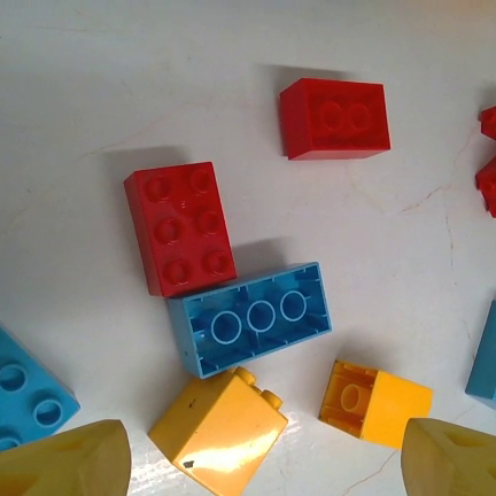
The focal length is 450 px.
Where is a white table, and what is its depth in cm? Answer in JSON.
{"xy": [29, 93], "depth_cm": 16.5}
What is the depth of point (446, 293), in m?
0.269
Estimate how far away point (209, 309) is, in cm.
18.0
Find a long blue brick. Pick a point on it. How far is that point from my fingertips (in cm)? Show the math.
Where the fingertips would meet: pixel (265, 442), depth: about 9.4 cm
Long blue brick: pixel (248, 318), depth: about 18.8 cm
Ahead = object depth - fingertip depth = 18.8 - 9.4 = 9.4 cm
Right of the fingertips: about -0.5 cm
Down from the fingertips: about -1.7 cm
Distance = sqrt(ahead^2 + right^2 + down^2) = sqrt(9.4^2 + (-0.5)^2 + (-1.7)^2) = 9.6 cm
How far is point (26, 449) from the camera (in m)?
0.078
